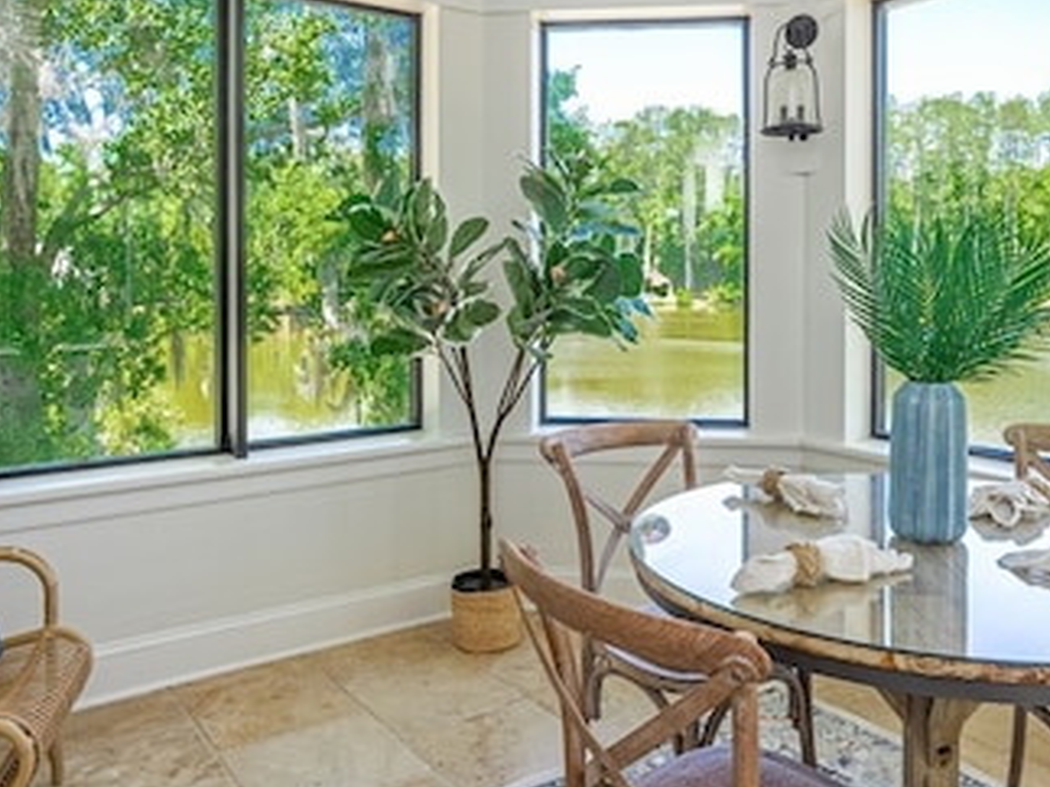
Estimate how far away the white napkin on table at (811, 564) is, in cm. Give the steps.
Edges: (733, 577), (912, 557)
True size ≈ 32.8 cm
Size in pixels = √((912 - 733)² + (577 - 557)²) = 180 px
Focal length ≈ 950 px
Distance = focal length · true size / size in pixels = 950 · 32.8 / 180 = 173.1 cm
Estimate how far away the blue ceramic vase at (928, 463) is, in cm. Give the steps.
Edges: (928, 382), (928, 546)
True size ≈ 34.1 cm
Size in pixels = 546 - 382 = 164 px
Distance = focal length · true size / size in pixels = 950 · 34.1 / 164 = 197.5 cm
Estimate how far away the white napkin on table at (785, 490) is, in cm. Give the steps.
Edges: (725, 477), (843, 496)
True size ≈ 29.0 cm
Size in pixels = √((843 - 725)² + (496 - 477)²) = 120 px
Distance = focal length · true size / size in pixels = 950 · 29.0 / 120 = 229.6 cm
